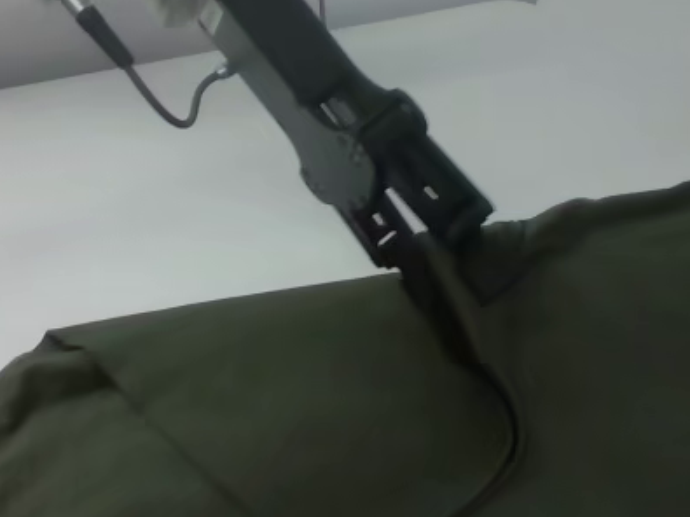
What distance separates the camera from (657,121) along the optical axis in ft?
2.044

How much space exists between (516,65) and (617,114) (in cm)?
9.8

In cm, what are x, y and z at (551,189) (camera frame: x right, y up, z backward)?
(11.0, 3.7, -56.7)

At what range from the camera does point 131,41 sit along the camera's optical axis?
30.49 inches

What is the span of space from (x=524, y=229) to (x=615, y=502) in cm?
17.4

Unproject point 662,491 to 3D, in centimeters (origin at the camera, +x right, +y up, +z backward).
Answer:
(11.0, -8.1, -37.6)

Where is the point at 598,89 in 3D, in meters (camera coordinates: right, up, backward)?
(0.159, 0.106, -0.667)

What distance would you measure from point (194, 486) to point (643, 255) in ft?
0.785

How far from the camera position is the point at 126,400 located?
17.01 inches

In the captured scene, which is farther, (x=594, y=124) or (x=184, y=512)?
(x=594, y=124)

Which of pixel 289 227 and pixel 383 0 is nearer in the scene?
pixel 289 227

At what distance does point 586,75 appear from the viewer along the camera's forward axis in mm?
687

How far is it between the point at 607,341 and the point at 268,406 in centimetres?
14.3

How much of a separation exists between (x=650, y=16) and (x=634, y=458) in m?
0.465

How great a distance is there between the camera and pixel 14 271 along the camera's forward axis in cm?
53.1

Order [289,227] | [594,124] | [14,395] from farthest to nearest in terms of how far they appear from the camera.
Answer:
[594,124]
[289,227]
[14,395]

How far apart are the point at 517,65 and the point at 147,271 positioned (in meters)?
0.314

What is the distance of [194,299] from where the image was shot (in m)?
0.499

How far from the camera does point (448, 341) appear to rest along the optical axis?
44.8cm

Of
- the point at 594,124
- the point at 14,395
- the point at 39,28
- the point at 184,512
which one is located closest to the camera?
the point at 184,512

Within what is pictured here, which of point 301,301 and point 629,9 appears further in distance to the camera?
point 629,9

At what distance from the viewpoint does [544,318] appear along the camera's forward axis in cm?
45.7

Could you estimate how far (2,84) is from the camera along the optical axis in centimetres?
76.4
